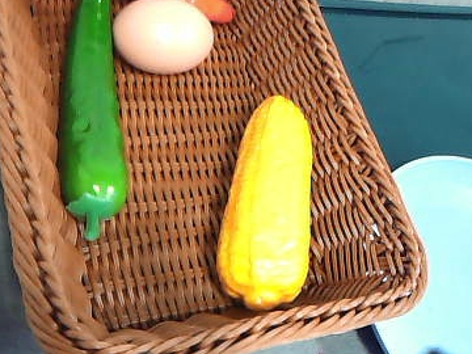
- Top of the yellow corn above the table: 5.7 centimeters
